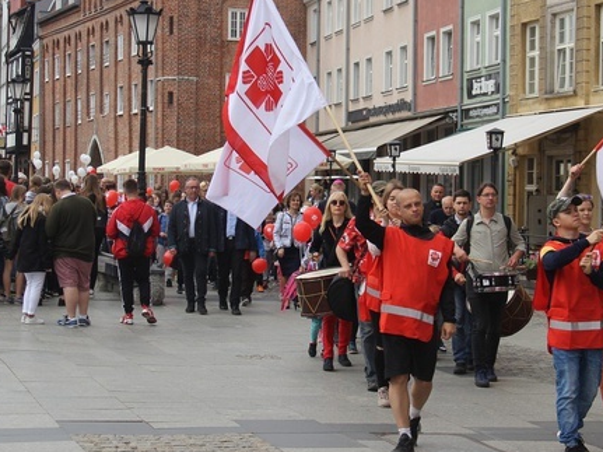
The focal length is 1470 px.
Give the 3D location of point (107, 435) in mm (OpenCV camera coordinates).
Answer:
(-1290, 1392, 9834)

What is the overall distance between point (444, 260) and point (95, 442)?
2.54m

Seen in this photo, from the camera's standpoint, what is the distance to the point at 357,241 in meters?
13.0

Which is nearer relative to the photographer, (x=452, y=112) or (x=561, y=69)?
(x=561, y=69)

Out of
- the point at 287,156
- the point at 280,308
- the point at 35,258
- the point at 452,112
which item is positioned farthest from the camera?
the point at 452,112

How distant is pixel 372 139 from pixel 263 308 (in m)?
22.9

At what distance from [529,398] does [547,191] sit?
2375 centimetres

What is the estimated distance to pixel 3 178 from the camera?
20.5 m

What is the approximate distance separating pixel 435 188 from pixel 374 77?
28151mm

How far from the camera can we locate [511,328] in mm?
13895

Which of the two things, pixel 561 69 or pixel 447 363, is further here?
pixel 561 69

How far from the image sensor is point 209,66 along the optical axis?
65.2 meters

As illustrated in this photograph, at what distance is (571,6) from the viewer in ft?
112

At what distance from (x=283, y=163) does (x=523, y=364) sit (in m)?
4.51

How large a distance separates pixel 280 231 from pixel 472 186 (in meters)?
17.3

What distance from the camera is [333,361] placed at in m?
15.1

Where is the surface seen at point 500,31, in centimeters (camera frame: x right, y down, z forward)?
(518, -507, 3818)

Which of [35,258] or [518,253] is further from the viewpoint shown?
[35,258]

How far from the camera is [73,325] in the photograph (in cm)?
1840

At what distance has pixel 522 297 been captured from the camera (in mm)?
13840

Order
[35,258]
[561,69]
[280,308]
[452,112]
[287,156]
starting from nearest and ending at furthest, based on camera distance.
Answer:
[287,156] < [35,258] < [280,308] < [561,69] < [452,112]

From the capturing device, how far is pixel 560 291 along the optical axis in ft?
32.3

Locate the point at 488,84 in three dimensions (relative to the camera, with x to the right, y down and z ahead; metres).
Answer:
(4.97, -3.74, 38.87)
